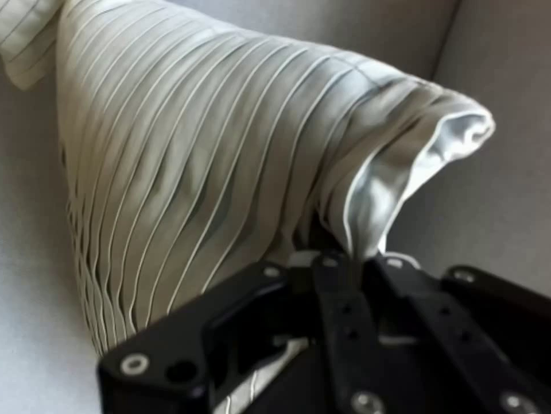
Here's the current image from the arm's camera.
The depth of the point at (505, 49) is 0.34 metres.
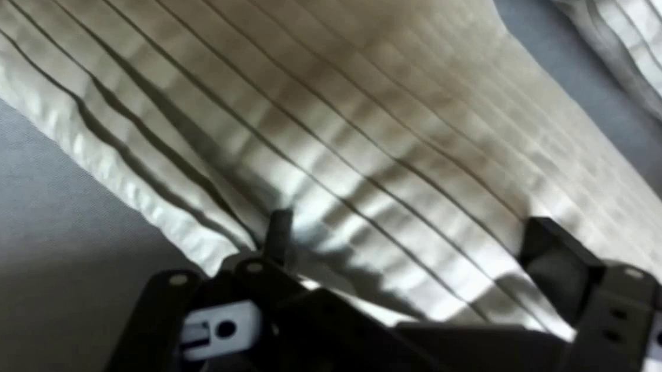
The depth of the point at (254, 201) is 0.16 metres.
